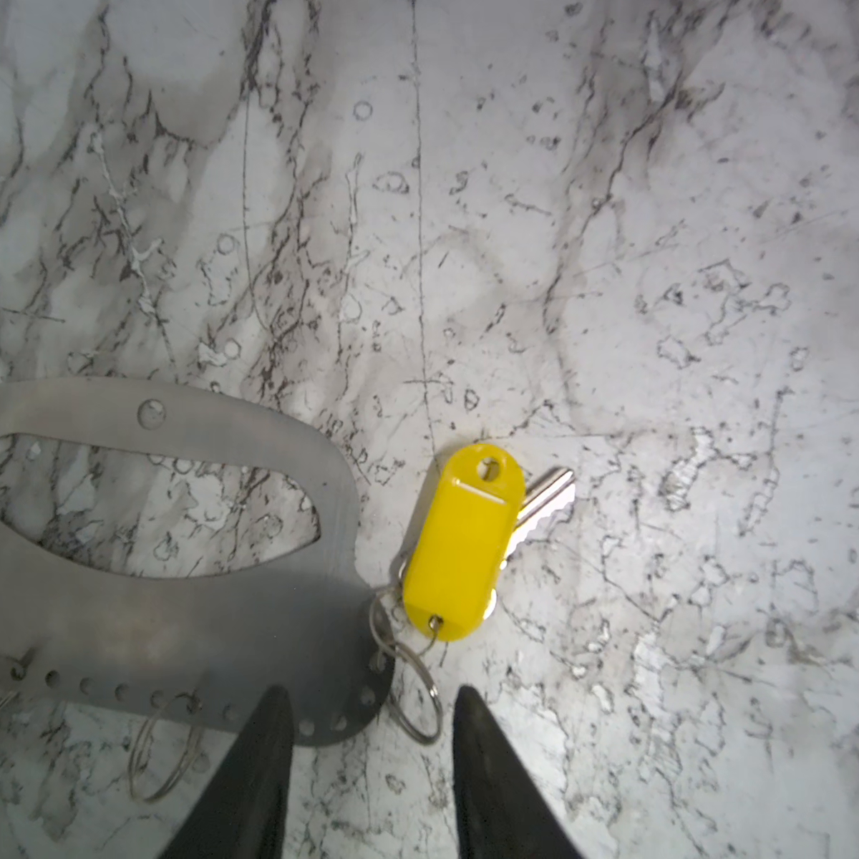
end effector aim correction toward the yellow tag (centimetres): right: 2.6, up: 1.1
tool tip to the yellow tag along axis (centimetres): 3.7
